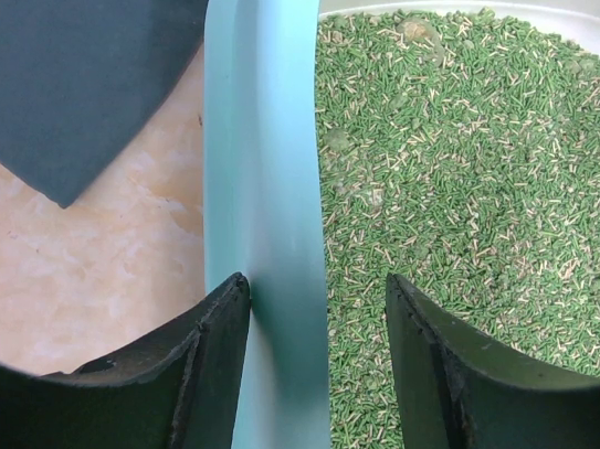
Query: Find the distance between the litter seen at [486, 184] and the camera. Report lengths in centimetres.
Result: The litter seen at [486, 184] sits about 28.1 cm away.
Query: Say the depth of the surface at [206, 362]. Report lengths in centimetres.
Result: The surface at [206, 362] sits about 9.1 cm away.
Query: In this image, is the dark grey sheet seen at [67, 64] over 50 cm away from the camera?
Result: no
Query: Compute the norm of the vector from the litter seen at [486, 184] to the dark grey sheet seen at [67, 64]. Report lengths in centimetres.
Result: Around 26.6 cm.
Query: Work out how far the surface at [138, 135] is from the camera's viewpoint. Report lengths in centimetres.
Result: Somewhere near 27.8 cm.
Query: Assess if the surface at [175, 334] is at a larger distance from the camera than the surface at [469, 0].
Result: no
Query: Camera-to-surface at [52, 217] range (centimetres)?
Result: Approximately 27.2 cm.
